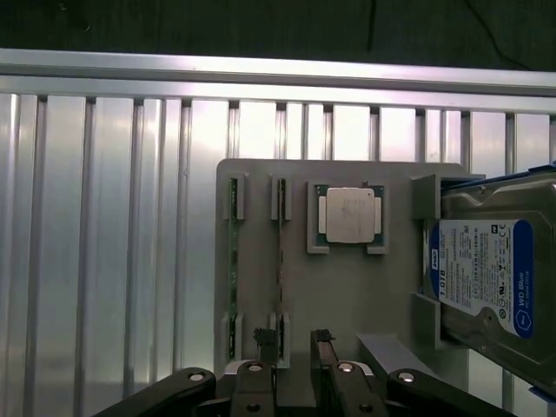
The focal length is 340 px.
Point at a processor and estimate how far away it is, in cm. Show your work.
Location: (349, 215)
Endpoints: (318, 214), (380, 214)
Size in pixels = 380 − 318 = 62 px
Real size ≈ 4.9 cm
Distance from the camera = focal length × real size / size in pixels = 340 × 4.9 / 62 = 26.9 cm
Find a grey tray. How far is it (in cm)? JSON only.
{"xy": [347, 287], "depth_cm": 27.8}
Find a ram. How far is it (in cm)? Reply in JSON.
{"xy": [280, 261], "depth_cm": 27.1}
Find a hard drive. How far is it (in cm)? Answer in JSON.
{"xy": [486, 270], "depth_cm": 19.6}
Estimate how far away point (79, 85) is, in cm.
28.3
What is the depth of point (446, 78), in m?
0.294
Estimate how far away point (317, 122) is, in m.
0.290
